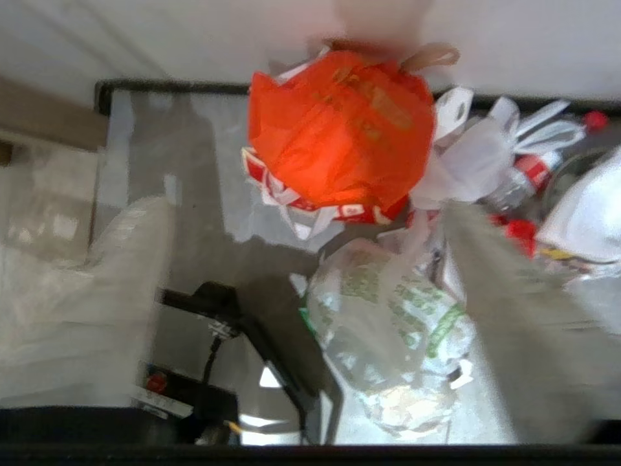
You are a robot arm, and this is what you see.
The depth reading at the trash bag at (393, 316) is 25.6 inches.
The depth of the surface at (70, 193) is 36.7 inches.
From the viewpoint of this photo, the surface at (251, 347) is 23.3 inches away.
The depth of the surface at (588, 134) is 27.7 inches.
